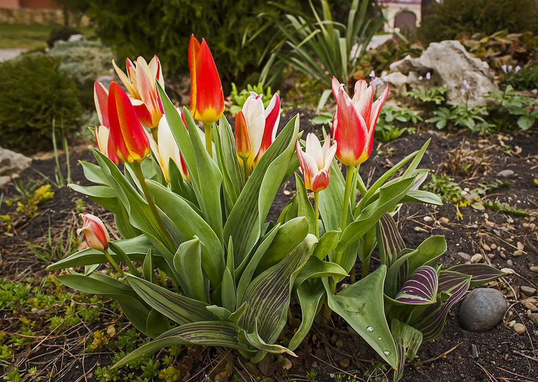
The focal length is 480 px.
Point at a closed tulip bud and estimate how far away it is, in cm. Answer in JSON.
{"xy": [204, 84], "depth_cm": 42.8}
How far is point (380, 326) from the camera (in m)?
0.44
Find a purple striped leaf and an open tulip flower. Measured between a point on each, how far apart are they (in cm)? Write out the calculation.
Purple striped leaf: pixel (191, 338), depth ≈ 44.0 cm
Open tulip flower: pixel (355, 121), depth ≈ 41.7 cm
Offset in the image plane ≈ 24.4 cm
Depth offset = 44.0 − 41.7 = 2.3 cm
Straight-line distance = √(offset in the image plane² + depth offset²) = √(24.4² + 2.3²) = 24.5 cm
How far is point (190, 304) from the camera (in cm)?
46.6
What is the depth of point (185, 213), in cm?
43.6
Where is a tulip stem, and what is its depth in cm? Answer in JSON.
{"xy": [153, 208], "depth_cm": 44.3}
